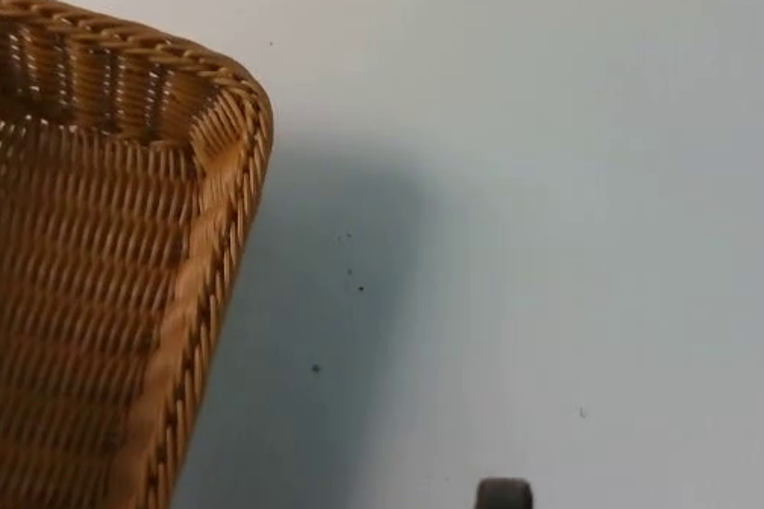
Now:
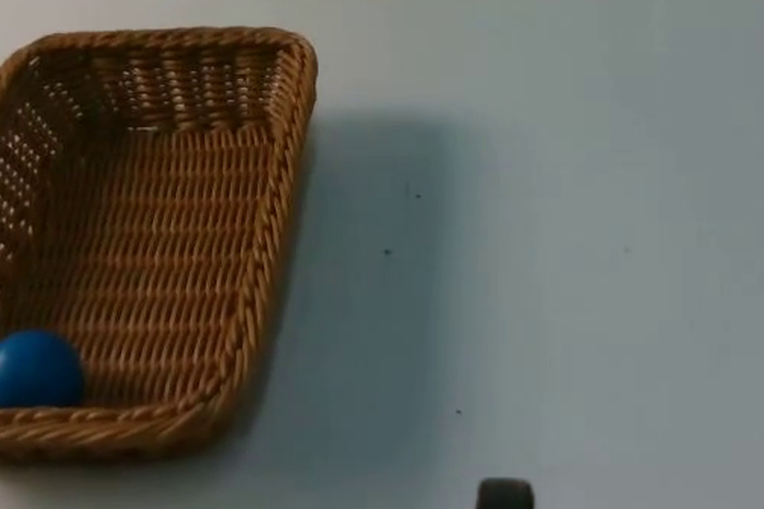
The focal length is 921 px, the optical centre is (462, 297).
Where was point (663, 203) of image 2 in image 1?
[632, 352]
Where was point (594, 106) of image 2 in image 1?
[584, 184]
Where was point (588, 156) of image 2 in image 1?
[563, 262]
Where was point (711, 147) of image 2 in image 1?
[701, 277]
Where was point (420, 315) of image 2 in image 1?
[342, 467]
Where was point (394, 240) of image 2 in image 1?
[326, 349]
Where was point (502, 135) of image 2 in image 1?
[471, 208]
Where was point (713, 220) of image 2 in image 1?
[680, 387]
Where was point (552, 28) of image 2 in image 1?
[557, 38]
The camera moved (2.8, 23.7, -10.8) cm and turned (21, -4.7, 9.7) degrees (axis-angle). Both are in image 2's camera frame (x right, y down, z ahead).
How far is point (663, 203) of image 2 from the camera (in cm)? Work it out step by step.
In image 1: (632, 352)
Lens distortion: small
Without the rotation = (632, 352) rotated by (-21, 4.7, -9.7) degrees = (770, 677)
Disparity in y = 677 − 203 = 474 px
Pixels from centre = 677 − 297 = 380 px
Depth = (focal length × move down − pixels from centre × move ahead) ÷ disparity = (921 × 23.7 − 380 × (-10.8)) ÷ 474 = (21827.7 − (-4104)) ÷ 474 = 25931.7 ÷ 474 = 54.7 cm
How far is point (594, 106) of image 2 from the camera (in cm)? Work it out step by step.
In image 1: (584, 184)
Lens distortion: small
Without the rotation = (584, 184) rotated by (-21, 4.7, -9.7) degrees = (673, 499)
Disparity in y = 499 − 106 = 393 px
Pixels from centre = 499 − 297 = 202 px
Depth = (focal length × move down − pixels from centre × move ahead) ÷ disparity = (921 × 23.7 − 202 × (-10.8)) ÷ 393 = (21827.7 − (-2181.6)) ÷ 393 = 24009.3 ÷ 393 = 61.1 cm
